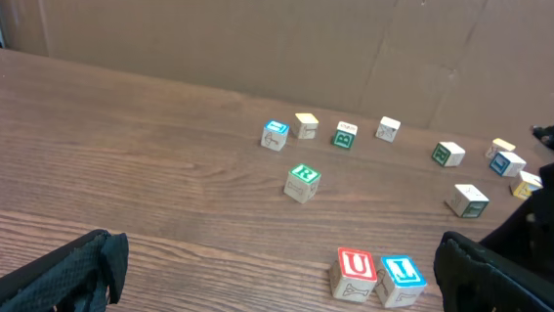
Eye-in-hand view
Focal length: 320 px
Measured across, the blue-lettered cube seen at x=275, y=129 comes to three centimetres.
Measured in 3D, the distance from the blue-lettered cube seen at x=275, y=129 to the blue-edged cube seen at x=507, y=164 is thirty-eight centimetres.
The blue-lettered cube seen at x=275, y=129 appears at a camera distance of forty-five centimetres.
